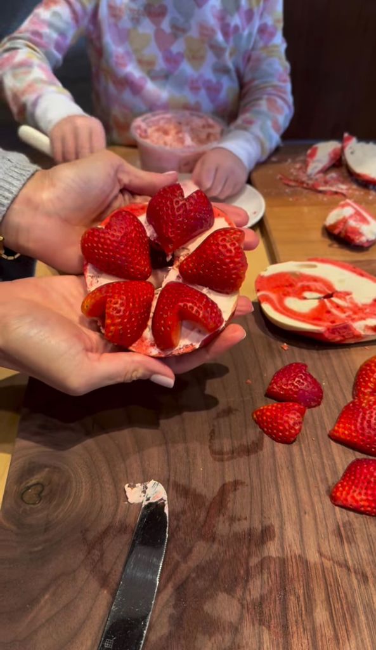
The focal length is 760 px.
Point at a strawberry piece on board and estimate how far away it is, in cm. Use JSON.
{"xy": [295, 386], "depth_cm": 56.2}
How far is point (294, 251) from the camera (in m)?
0.688
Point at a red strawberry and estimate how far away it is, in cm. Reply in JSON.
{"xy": [121, 309], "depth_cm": 51.5}
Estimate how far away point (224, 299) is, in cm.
55.1
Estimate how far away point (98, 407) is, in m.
0.561
